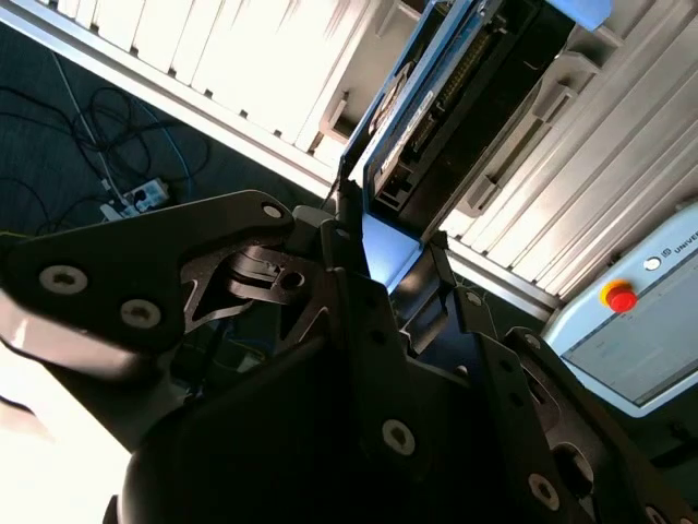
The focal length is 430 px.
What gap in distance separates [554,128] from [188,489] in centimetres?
48.2

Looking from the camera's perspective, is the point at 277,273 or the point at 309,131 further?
the point at 309,131

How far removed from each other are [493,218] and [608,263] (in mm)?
157

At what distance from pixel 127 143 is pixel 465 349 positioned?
4.736ft

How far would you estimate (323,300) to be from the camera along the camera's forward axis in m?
0.10

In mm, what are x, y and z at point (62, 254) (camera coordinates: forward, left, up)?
(70, 47, 1)

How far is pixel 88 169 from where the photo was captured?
1.35 meters

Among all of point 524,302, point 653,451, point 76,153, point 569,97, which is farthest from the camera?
point 653,451

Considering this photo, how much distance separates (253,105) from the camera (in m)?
0.44

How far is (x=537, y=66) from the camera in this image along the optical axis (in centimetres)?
12.0

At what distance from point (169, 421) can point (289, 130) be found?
1.400ft

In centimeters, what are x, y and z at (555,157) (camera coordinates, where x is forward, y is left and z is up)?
(45.6, -22.2, 10.9)

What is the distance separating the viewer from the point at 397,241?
140mm

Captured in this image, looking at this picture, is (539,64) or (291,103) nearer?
(539,64)

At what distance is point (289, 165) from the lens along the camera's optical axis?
1.553 ft

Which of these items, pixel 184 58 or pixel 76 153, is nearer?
pixel 184 58

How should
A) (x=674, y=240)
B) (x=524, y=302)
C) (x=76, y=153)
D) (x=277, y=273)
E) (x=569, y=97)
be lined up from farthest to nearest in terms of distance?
(x=76, y=153), (x=524, y=302), (x=674, y=240), (x=569, y=97), (x=277, y=273)

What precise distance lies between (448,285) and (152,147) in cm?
138.3

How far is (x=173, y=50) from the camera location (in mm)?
418

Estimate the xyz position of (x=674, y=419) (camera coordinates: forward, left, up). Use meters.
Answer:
(1.832, -1.404, -0.685)

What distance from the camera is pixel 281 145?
463mm

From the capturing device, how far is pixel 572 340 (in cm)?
53.3

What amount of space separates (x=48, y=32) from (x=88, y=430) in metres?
0.50
